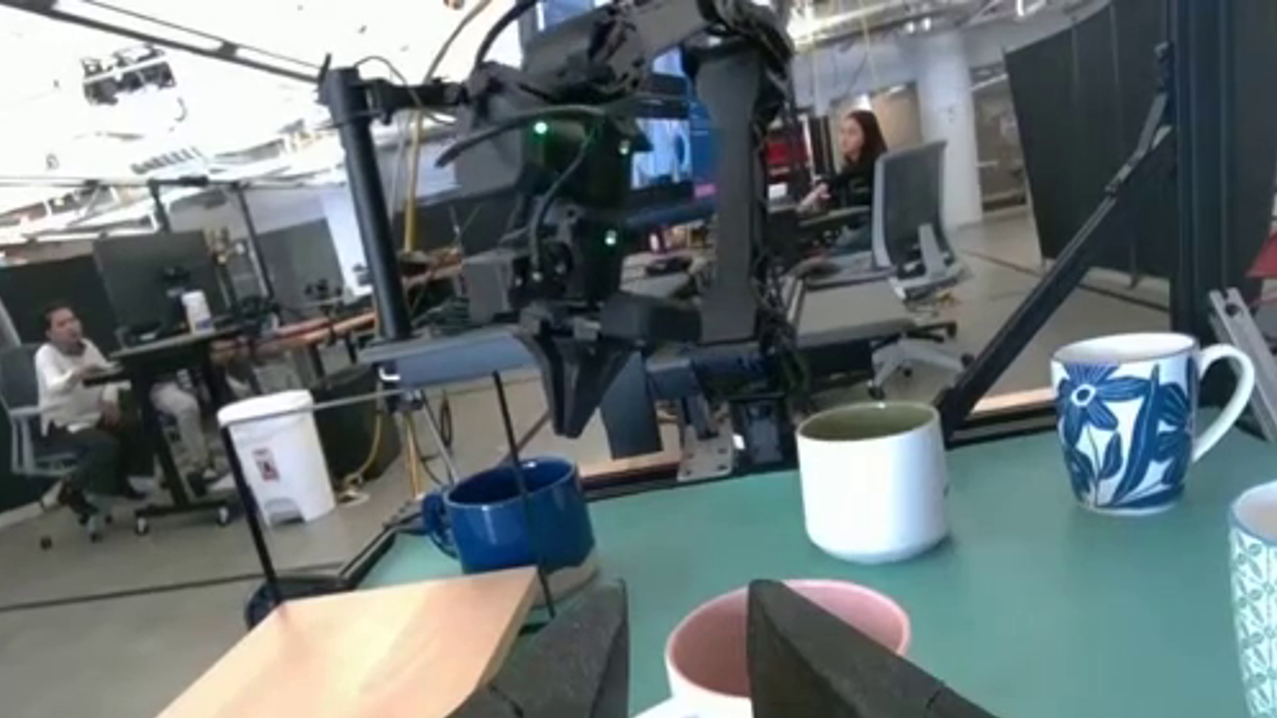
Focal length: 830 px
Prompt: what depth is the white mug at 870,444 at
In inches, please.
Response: 21

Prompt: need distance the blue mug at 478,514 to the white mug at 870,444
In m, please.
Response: 0.27

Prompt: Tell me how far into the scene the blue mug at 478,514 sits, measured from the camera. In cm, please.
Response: 60

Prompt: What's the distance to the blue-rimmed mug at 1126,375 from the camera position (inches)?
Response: 20

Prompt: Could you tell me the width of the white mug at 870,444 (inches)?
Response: 4

